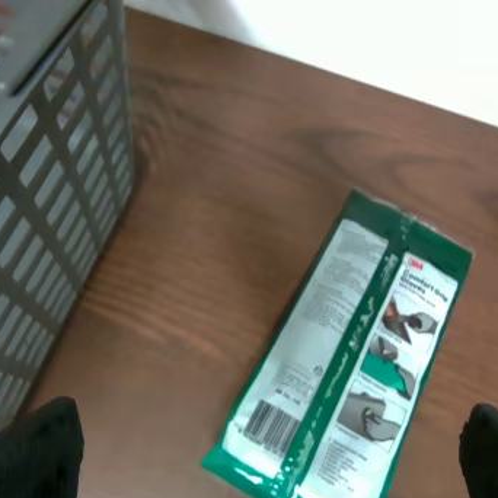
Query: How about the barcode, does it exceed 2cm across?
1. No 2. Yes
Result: 2
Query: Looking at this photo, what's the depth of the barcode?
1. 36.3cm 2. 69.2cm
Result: 1
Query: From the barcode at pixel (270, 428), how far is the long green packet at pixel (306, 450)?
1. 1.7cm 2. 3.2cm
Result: 2
